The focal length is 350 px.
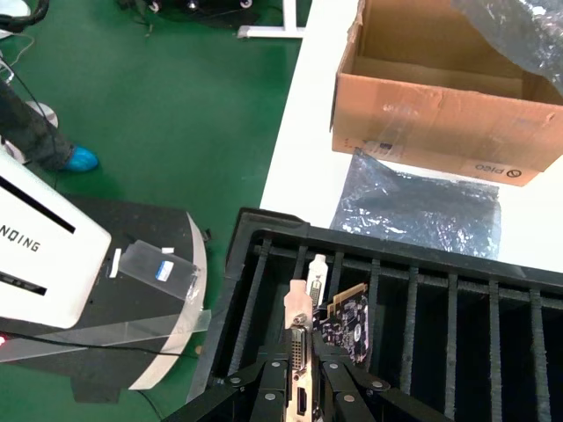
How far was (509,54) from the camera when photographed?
279 mm

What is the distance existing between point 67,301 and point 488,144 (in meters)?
0.967

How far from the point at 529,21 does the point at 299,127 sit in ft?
1.268

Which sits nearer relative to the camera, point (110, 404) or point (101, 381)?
point (101, 381)

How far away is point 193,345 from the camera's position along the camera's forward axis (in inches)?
42.36

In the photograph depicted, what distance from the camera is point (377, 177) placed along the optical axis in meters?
0.536

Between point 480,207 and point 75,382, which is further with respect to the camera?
point 75,382

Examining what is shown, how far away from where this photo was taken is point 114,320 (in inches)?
35.89

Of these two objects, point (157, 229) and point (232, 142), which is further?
point (232, 142)

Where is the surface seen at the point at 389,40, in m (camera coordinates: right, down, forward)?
(0.193, -0.317, 0.625)

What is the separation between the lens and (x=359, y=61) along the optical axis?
26.03 inches

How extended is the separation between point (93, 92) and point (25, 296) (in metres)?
1.275

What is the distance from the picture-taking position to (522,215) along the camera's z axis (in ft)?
1.705

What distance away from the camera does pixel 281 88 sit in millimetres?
1627

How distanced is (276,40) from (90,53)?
98.8 cm

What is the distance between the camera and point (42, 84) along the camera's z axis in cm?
171.6

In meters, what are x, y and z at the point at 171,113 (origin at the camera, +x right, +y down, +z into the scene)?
(-0.520, -0.461, 1.592)
